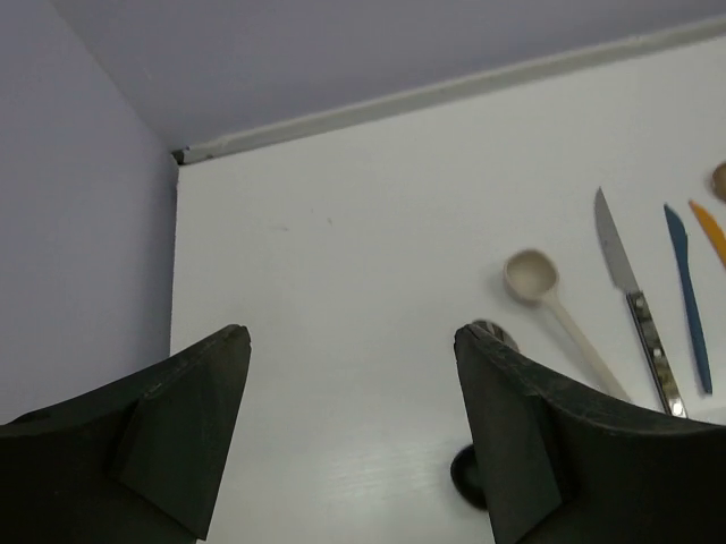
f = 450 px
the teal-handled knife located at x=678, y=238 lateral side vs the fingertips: Right
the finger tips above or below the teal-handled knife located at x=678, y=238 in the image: Below
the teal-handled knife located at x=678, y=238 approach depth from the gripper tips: 21 centimetres
